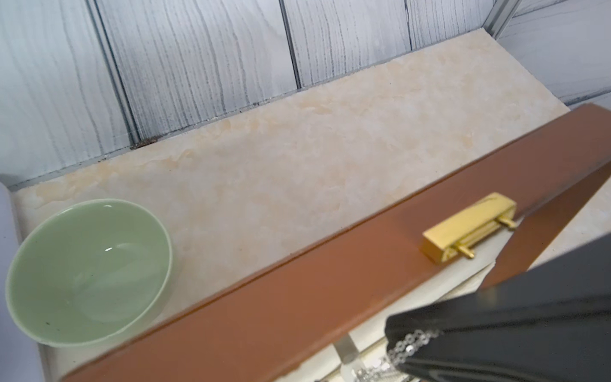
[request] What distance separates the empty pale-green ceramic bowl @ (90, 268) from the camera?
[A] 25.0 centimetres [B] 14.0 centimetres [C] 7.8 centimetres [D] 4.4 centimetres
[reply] [A] 25.0 centimetres
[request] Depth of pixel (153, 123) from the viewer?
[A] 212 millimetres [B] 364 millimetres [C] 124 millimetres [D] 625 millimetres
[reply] [B] 364 millimetres
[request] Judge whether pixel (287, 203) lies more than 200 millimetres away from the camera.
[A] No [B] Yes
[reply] [B] Yes
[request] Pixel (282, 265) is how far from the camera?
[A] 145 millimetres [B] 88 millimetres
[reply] [B] 88 millimetres
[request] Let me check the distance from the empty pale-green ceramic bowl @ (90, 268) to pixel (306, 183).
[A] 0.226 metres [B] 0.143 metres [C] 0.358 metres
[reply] [A] 0.226 metres
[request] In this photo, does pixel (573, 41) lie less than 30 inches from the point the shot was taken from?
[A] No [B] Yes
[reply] [B] Yes
